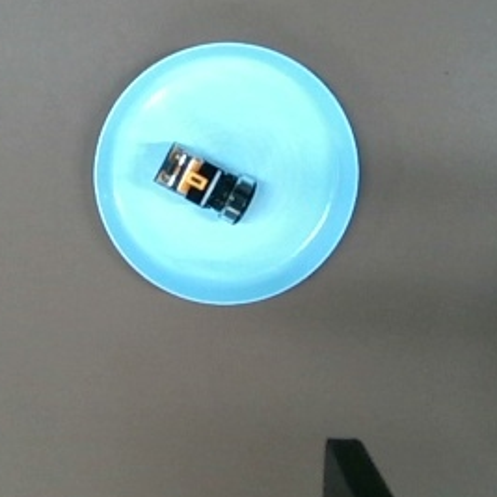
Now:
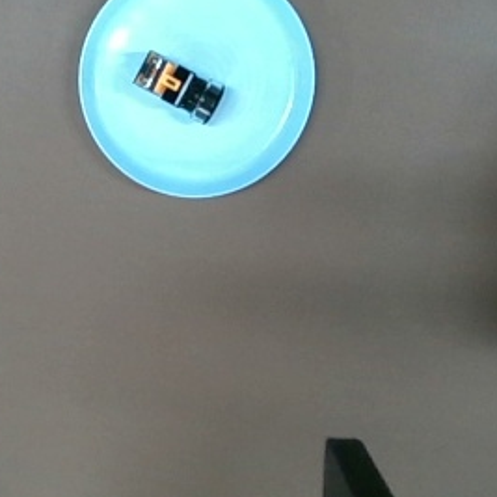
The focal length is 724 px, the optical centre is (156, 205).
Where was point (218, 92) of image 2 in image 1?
[250, 188]
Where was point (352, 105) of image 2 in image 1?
[401, 198]
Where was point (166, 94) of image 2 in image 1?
[191, 193]
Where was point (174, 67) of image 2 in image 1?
[199, 164]
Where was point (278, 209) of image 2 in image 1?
[318, 313]
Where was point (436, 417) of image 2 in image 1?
out of view
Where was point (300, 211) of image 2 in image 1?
[343, 315]
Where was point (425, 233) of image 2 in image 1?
[486, 341]
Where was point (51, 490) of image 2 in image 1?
out of view
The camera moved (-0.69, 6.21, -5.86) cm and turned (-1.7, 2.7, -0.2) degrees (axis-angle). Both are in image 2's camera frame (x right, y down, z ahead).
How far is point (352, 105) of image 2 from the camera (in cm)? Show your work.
Same point in image 1: (401, 198)
Lens distortion: small
With the camera's turn undone = (401, 198) rotated by (1.7, -2.7, 0.2) degrees = (364, 178)
Disparity in y = 178 - 105 = 73 px
Pixels from centre = 178 - 205 = -27 px
Depth = (focal length * move down - pixels from centre * move ahead) / disparity = (724 * 6.21 - (-27) * (-5.86)) / 73 = (4496.04 - 158.22) / 73 = 4337.82 / 73 = 59.4 cm
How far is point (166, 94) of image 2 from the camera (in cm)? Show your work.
Same point in image 1: (191, 193)
Lens distortion: small
With the camera's turn undone = (191, 193) rotated by (1.7, -2.7, 0.2) degrees = (157, 172)
Disparity in y = 172 - 94 = 78 px
Pixels from centre = 172 - 205 = -33 px
Depth = (focal length * move down - pixels from centre * move ahead) / disparity = (724 * 6.21 - (-33) * (-5.86)) / 78 = (4496.04 - 193.38) / 78 = 4302.66 / 78 = 55.2 cm
